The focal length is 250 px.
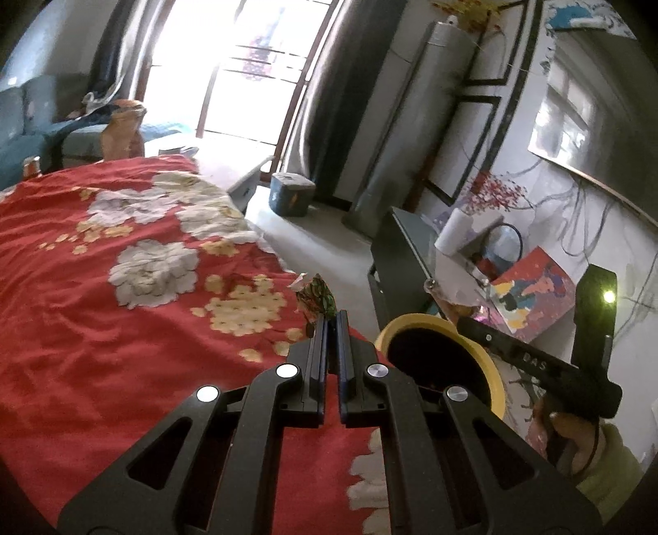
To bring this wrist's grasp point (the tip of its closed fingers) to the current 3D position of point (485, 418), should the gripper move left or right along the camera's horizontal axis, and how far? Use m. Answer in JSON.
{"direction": "right", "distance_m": 0.045}

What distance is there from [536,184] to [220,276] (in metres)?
1.192

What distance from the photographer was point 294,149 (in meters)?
1.823

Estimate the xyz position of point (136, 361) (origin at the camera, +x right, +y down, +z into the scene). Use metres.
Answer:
(-0.160, 0.083, 0.153)

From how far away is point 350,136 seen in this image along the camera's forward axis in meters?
1.796

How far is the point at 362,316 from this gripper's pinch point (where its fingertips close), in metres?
1.089

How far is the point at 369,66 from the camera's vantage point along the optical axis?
4.763 ft

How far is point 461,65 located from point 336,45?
35.91 inches

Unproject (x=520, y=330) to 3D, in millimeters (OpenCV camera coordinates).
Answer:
(634, 225, 639)

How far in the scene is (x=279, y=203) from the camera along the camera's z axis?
5.610ft

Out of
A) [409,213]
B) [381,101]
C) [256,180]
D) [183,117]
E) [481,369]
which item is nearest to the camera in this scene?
[481,369]

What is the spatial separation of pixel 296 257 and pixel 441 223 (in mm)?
811

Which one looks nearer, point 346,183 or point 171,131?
point 171,131

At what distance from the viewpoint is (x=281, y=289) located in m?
0.284

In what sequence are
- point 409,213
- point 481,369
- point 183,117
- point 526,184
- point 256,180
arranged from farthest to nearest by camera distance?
point 183,117 → point 256,180 → point 409,213 → point 526,184 → point 481,369

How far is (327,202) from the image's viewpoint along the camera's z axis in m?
2.119

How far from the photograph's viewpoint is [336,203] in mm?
2133

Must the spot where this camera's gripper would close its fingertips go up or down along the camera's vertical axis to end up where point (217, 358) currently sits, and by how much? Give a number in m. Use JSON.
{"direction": "down", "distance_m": 0.046}

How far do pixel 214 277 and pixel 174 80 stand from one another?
2.555 meters

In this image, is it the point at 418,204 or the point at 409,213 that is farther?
the point at 418,204

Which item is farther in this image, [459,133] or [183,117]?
[183,117]

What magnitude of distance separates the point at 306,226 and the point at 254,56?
1.635 meters

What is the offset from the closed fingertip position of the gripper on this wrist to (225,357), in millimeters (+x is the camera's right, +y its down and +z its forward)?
(-88, 46, 61)

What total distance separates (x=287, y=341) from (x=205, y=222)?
0.701ft

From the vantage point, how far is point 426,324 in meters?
0.446

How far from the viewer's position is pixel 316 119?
161.3 centimetres

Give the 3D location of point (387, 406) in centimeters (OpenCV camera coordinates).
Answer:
(1.7, 4.2, 6.3)
